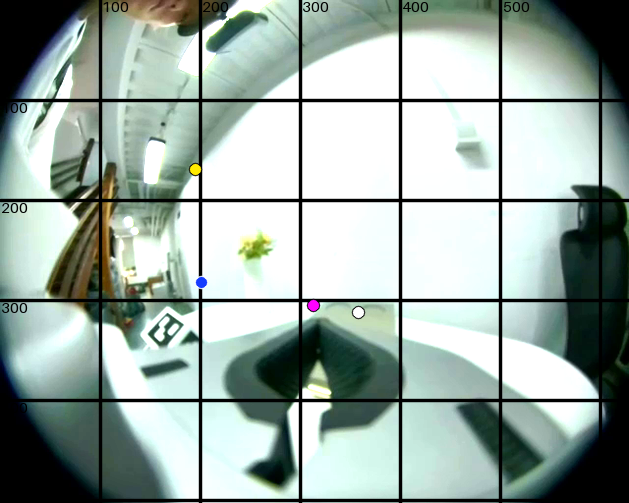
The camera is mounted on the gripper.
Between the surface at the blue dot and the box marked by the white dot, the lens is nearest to the box marked by the white dot.
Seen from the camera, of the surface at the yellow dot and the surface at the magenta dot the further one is the surface at the yellow dot.
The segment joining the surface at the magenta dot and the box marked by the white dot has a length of 0.272 meters.
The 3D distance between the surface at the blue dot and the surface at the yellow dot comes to 1.658 meters.
